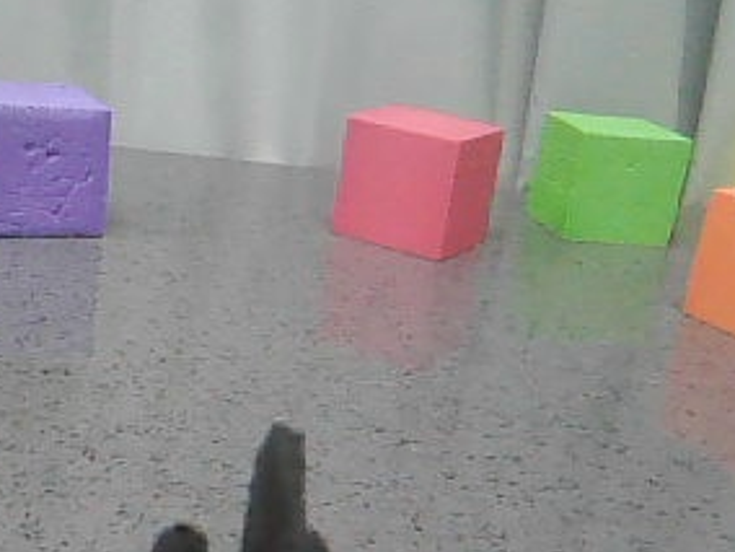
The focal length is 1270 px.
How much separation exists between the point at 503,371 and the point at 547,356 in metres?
0.032

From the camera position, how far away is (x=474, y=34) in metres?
0.785

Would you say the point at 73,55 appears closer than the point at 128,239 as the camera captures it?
No

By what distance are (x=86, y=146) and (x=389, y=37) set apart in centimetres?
26.9

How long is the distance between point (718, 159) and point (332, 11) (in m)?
0.261

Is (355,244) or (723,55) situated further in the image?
(723,55)

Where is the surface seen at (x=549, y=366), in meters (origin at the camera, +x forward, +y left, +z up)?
(0.503, -0.071, -0.036)

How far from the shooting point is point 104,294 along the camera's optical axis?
0.508 meters

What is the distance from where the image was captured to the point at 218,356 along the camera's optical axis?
461mm

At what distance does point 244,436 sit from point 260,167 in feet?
1.284

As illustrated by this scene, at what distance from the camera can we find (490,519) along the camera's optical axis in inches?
14.58

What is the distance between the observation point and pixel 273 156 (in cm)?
79.3

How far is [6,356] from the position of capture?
430mm

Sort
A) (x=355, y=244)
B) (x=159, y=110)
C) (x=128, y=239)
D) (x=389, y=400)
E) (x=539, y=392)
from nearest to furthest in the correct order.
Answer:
1. (x=389, y=400)
2. (x=539, y=392)
3. (x=128, y=239)
4. (x=355, y=244)
5. (x=159, y=110)

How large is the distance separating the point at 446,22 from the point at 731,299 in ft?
0.924

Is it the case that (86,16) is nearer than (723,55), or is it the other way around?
(86,16)

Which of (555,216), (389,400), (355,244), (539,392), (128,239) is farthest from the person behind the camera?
(555,216)

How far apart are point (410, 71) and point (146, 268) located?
0.961ft

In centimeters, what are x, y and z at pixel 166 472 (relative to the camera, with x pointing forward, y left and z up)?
(36.4, 5.8, -5.7)

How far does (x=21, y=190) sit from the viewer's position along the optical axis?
1.830ft

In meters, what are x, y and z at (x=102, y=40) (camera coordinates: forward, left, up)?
(0.760, 0.159, 0.142)

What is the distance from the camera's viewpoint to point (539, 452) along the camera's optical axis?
0.421 metres

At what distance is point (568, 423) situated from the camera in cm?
45.0
